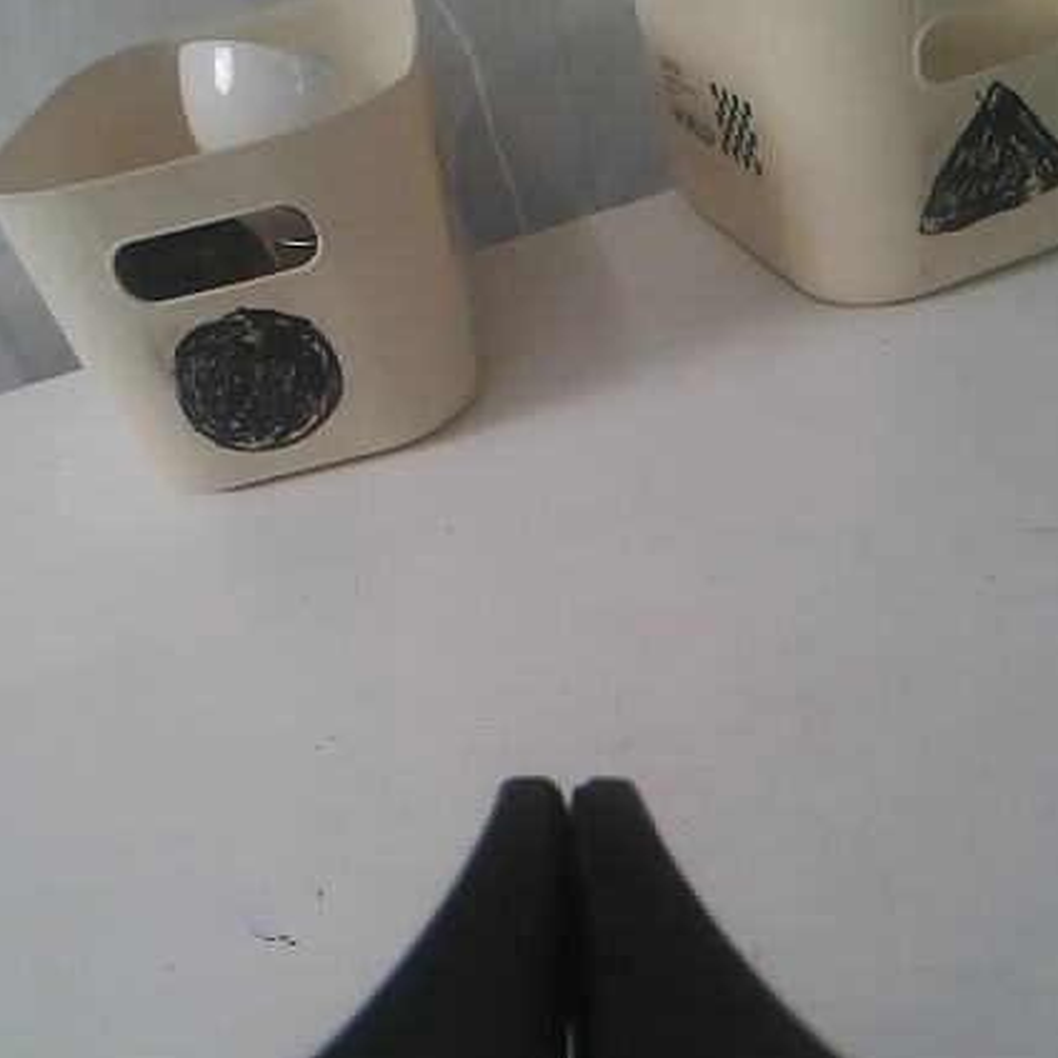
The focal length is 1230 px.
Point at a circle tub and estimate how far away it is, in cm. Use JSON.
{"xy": [231, 271], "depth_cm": 47.7}
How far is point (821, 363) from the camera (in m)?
0.509
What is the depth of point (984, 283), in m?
0.536
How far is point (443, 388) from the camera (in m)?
0.524
